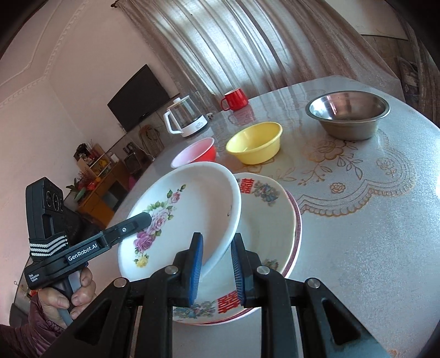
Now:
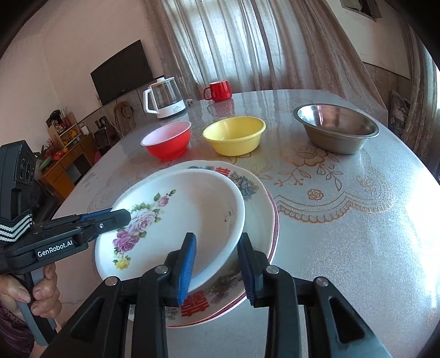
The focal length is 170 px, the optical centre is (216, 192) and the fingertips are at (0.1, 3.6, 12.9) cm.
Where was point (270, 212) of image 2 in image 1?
[291, 213]
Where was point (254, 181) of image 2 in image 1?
[275, 186]
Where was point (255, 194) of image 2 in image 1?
[278, 198]
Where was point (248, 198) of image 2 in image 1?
[272, 203]
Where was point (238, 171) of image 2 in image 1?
[261, 180]
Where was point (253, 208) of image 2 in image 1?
[277, 212]
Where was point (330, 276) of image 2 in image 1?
[356, 266]
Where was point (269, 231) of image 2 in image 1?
[291, 232]
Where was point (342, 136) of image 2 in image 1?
[355, 123]
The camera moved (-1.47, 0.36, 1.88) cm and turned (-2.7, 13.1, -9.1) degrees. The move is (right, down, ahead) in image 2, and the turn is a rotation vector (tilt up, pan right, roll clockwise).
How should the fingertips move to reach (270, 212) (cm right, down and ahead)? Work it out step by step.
Match in image 1: (291, 213)
Lens distortion: too large to triangulate
Depth by eye ≈ 13.9 cm
Right of the camera ≈ 4.7 cm
Down from the camera ≈ 1.7 cm
From the fingertips = (right, down, depth) - fingertips = (4.7, 1.7, 13.9) - (0.1, 3.6, 12.9) = (4.6, -1.9, 1.0) cm
Between the fingers? maybe
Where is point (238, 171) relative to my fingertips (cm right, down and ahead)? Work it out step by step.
Match in image 1: (261, 180)
Lens distortion: too large to triangulate
Depth by eye ≈ 19.3 cm
Right of the camera = (x - centre x) · depth / focal length = (238 - 216) · 19.3 / 170 = 2.5 cm
Down from the camera = (y - centre y) · depth / focal length = (171 - 192) · 19.3 / 170 = -2.4 cm
From the fingertips = (right, down, depth) - fingertips = (2.5, -2.4, 19.3) - (0.1, 3.6, 12.9) = (2.4, -6.0, 6.4) cm
Between the fingers? no
